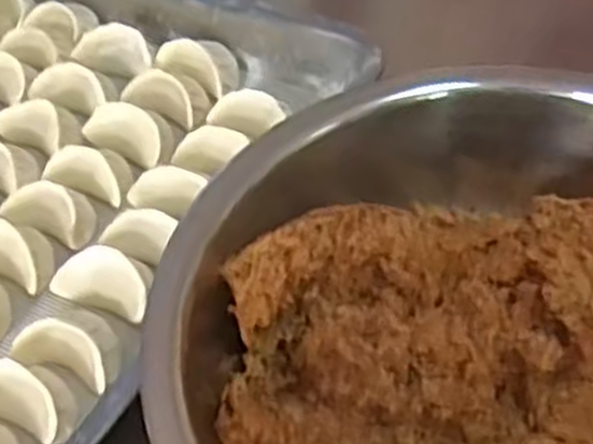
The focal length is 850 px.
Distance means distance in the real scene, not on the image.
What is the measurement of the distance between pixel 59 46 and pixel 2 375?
10.57 inches

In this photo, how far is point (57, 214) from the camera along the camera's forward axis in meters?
0.472

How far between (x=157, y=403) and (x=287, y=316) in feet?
0.271

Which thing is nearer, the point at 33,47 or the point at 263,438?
the point at 263,438

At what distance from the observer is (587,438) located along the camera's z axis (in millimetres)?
340

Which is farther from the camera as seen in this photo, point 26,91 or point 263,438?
point 26,91

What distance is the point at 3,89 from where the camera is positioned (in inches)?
22.50

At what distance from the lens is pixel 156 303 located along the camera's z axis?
0.349 meters

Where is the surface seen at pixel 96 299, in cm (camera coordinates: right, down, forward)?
(-10.3, 4.0, 44.3)

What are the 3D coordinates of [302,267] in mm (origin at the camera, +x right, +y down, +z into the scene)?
(3, 18, 345)

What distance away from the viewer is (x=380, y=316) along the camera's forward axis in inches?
12.49

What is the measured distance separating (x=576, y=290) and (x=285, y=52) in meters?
0.280

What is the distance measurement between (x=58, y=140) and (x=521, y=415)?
311mm

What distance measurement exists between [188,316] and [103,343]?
0.079 metres

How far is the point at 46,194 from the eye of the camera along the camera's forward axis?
0.479 m

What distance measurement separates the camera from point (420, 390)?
1.071 ft

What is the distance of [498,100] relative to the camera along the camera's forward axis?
40.9 centimetres

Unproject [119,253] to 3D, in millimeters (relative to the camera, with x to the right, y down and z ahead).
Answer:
(-92, 16, 449)

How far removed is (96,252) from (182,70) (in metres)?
0.155

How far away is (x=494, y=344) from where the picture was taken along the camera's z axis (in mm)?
330
